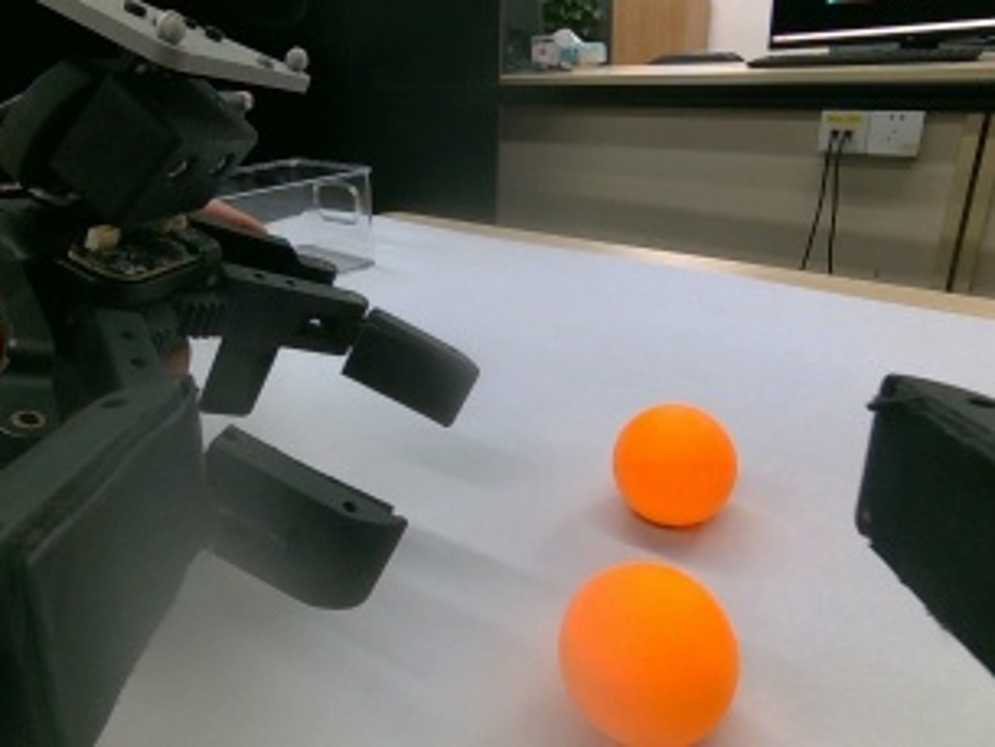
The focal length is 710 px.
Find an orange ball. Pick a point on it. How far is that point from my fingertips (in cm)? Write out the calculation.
Where the fingertips would meet: at (521, 396), depth ≈ 11.2 cm
Orange ball: at (647, 640), depth ≈ 14.7 cm
Forward = object depth − fingertip depth = 14.7 − 11.2 = 3.5 cm
Right of the fingertips ≈ 2.9 cm
Down from the fingertips ≈ 5.3 cm
Distance = √(forward² + right² + down²) = √(3.5² + 2.9² + 5.3²) = 7.0 cm
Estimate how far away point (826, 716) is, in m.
0.169
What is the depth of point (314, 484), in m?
0.132
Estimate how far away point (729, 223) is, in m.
1.596
